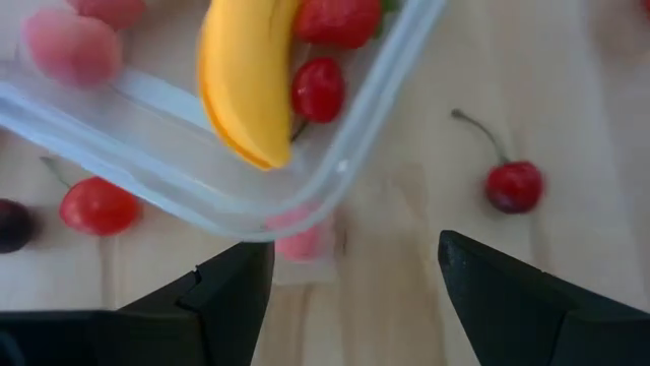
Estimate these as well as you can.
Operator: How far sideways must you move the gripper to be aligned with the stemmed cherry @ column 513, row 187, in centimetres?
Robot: right: 6.6 centimetres
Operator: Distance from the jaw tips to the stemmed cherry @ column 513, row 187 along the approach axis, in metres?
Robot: 0.029 metres
